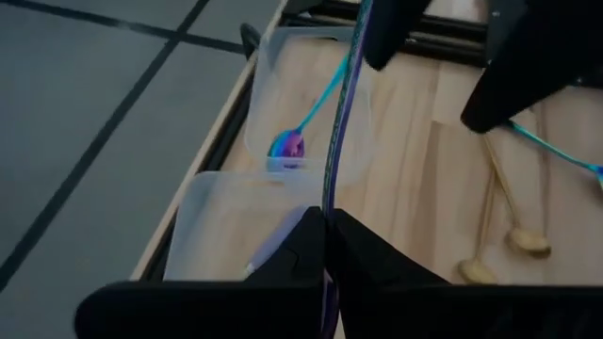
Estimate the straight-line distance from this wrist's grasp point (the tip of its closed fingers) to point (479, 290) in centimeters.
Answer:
7.5

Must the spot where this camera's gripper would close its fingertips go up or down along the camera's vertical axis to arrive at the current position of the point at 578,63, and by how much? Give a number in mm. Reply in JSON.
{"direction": "up", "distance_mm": 48}

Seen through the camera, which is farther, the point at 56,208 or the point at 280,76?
the point at 56,208

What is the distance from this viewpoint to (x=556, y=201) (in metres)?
0.356

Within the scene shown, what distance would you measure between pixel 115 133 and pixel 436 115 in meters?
1.546

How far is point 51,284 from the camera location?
1.163 meters

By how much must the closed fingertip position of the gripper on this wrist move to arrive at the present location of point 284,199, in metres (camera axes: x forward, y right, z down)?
(0.262, -0.033, 0.014)

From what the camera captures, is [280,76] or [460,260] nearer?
[460,260]

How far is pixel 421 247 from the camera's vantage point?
340 millimetres

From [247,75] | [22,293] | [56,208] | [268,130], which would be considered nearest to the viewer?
[268,130]

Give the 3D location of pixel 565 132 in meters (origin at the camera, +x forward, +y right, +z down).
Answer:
(0.396, 0.345, -0.053)

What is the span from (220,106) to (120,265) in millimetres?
833

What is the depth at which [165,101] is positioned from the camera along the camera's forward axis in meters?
1.571

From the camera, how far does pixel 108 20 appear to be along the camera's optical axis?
1.888 m

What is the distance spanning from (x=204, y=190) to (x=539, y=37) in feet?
1.071

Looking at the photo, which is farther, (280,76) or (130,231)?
(130,231)

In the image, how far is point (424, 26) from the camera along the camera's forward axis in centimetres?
47.5

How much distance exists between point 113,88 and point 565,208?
190.3 centimetres

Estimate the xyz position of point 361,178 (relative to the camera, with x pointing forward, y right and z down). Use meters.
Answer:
(0.381, 0.072, 0.008)

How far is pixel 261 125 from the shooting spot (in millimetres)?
421

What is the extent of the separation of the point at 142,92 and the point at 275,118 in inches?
58.03

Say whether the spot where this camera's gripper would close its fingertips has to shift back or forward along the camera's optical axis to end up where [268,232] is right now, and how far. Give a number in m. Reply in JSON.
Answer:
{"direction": "forward", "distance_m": 0.244}

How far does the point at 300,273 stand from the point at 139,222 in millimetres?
1402

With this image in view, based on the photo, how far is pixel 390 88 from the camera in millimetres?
442

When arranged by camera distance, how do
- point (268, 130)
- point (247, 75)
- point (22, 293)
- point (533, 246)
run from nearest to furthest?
point (533, 246), point (268, 130), point (247, 75), point (22, 293)

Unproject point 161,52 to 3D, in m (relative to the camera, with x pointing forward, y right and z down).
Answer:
(1.739, -0.814, -0.690)

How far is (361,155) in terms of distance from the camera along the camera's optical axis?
395 mm
